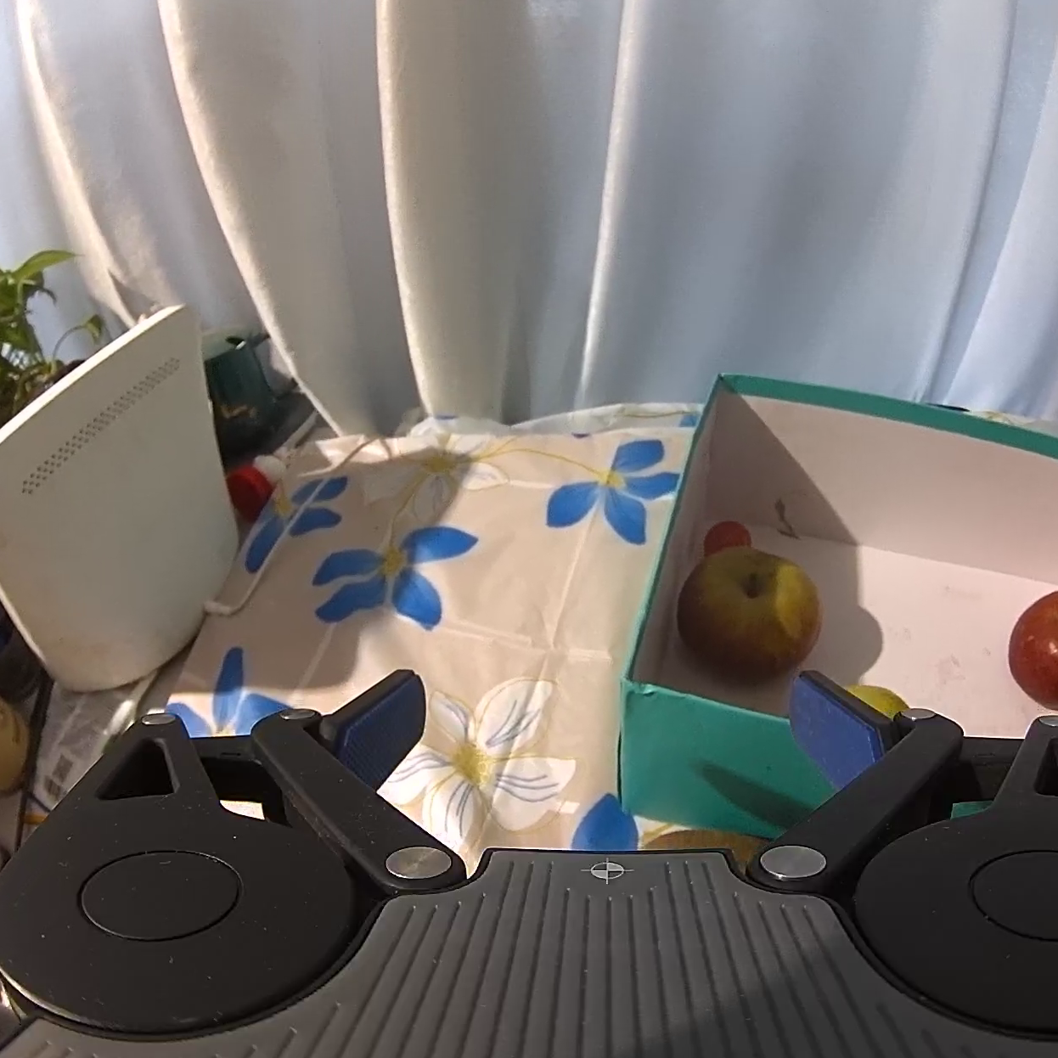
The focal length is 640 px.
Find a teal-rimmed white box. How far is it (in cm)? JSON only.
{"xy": [931, 521], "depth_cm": 34.9}
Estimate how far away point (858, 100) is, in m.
0.345
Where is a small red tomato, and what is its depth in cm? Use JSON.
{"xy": [728, 529], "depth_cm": 37.2}
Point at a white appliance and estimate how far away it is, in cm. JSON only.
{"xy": [95, 514], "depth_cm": 26.0}
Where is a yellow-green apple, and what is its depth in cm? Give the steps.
Pixel: (746, 602)
Opposite edges: (722, 672), (775, 555)
Size in the image = √((775 − 722)² + (672 − 555)²) = 128 px
Physical size ≈ 6.1 cm
Distance = focal length × physical size ÷ size in the image = 640 × 6.1 ÷ 128 = 30.5 cm
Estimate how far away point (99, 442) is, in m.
0.257
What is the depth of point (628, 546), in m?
0.381
